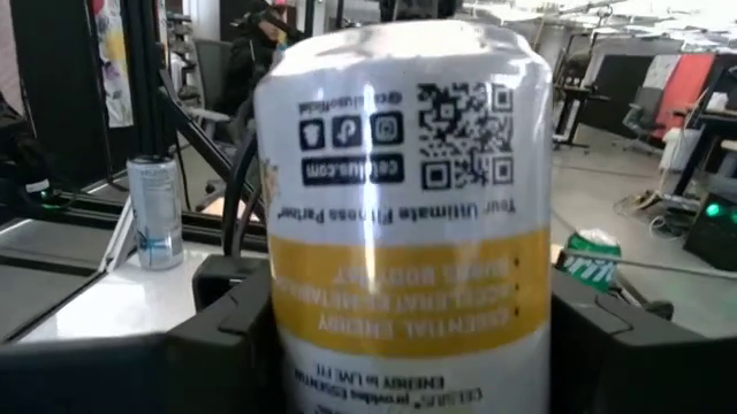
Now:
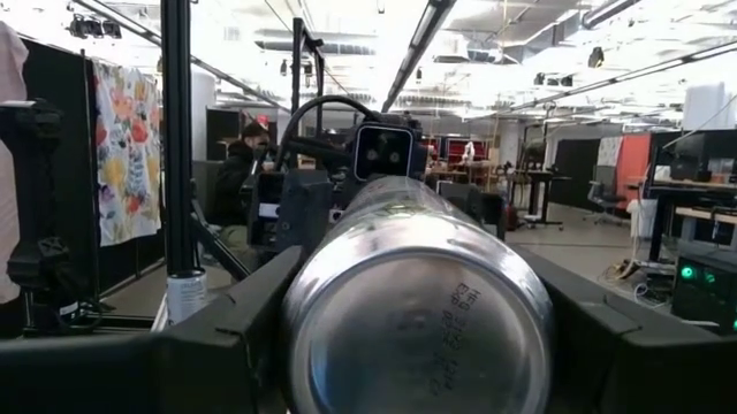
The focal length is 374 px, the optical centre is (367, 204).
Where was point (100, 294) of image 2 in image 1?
[113, 175]
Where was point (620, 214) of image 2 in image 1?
[653, 143]
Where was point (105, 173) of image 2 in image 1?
[107, 47]
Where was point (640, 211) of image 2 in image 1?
[680, 141]
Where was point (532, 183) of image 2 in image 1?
[566, 100]
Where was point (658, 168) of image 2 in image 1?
[714, 95]
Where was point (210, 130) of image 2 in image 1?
[222, 9]
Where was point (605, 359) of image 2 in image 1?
on the gripper
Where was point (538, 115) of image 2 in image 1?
[588, 23]
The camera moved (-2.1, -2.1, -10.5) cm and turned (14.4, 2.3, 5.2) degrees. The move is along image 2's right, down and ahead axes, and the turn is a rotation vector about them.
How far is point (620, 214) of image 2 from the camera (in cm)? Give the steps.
Match in image 1: (653, 143)
Lens distortion: small
Corrected for the turn = (653, 143) rotated by (-14.4, -2.3, -5.2) degrees = (623, 214)
Shift in x = 623 - 620 = 3 px, too small to triangulate
Depth ~ 533.6 cm
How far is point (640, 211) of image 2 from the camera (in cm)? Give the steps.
Match in image 1: (680, 141)
Lens distortion: small
Corrected for the turn = (680, 141) rotated by (-14.4, -2.3, -5.2) degrees = (647, 210)
Shift in x = 647 - 640 = 7 px, too small to triangulate
Depth ~ 378.9 cm
